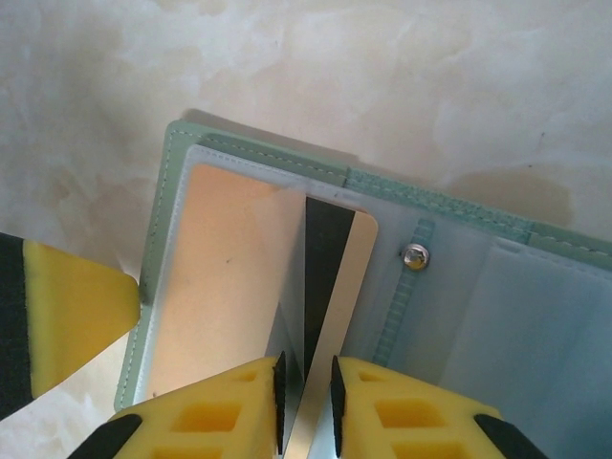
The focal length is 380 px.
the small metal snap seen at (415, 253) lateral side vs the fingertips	right
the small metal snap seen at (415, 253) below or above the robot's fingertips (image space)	above
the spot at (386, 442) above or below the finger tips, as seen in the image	below
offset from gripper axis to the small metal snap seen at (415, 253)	right: 2.6 centimeters and up: 2.9 centimeters
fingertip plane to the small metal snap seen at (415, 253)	1.0 centimeters
